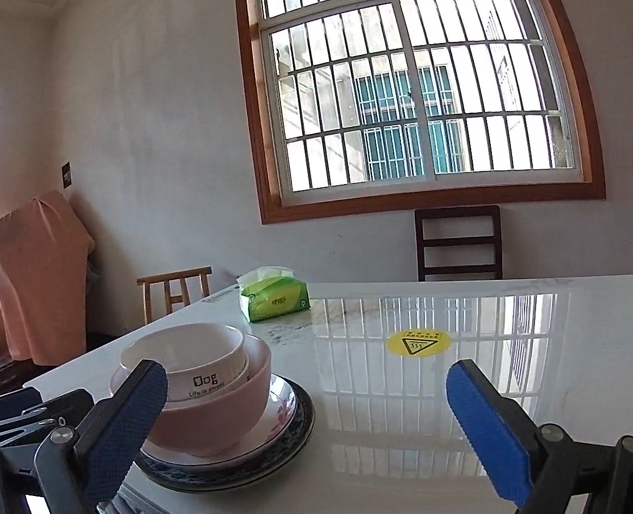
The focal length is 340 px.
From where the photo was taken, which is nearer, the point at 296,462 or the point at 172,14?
the point at 296,462

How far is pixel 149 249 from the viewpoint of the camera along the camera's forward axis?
6.028 ft

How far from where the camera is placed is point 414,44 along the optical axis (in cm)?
128.4

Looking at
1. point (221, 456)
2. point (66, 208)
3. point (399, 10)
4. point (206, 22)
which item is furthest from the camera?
point (66, 208)

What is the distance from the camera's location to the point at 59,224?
1.799 m

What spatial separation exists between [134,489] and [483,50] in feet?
5.811

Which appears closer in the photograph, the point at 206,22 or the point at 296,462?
the point at 296,462

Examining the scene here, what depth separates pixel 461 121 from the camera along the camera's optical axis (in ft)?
4.283

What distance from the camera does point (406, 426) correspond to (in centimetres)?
29.0

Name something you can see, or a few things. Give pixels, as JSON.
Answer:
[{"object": "white bowl", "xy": [195, 359]}]

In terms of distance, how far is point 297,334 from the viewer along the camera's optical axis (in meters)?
0.562

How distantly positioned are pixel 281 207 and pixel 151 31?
4.858 feet

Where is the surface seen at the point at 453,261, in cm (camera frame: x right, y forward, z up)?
(53.5, 123.7, -1.6)

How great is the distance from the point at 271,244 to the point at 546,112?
142.1cm

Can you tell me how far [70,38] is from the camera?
1889 millimetres

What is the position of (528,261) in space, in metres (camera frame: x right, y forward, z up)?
(0.824, 1.121, -0.013)

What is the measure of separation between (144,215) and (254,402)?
1879mm

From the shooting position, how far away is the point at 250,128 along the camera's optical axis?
1.438m
